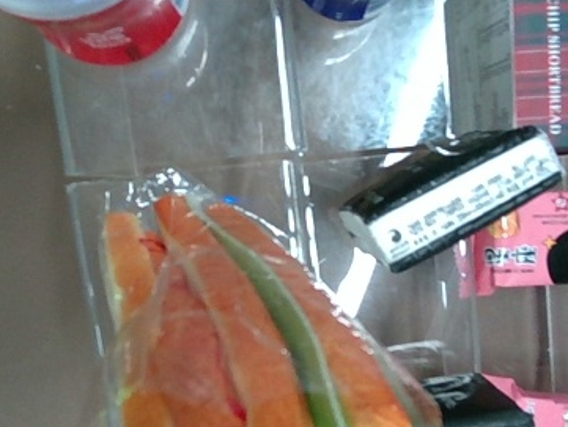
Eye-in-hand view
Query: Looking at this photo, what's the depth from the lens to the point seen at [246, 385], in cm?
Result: 11.2
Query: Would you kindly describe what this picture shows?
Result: A clear compartmented container seen from above holds an orange and green item in a transparent plastic bag, with a black and white packet, pink packets and other packaged goods around it.
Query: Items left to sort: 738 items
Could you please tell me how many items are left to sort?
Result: 738 items
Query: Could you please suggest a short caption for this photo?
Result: Packaged items in a clear divided tray
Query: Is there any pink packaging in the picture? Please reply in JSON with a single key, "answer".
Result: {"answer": "yes"}
